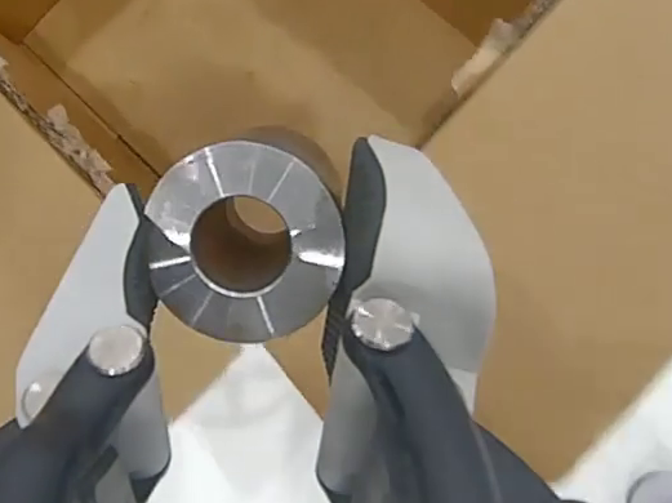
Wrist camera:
Query: Does the short metal cylinder at (237, 292) have a width larger than 5 centimeters?
Result: no
Query: What's the distance to the short metal cylinder at (237, 292) from the camera position, in cm? A rough figure will do. Tell me briefly.
Result: Measured from the camera, the short metal cylinder at (237, 292) is 11 centimeters away.
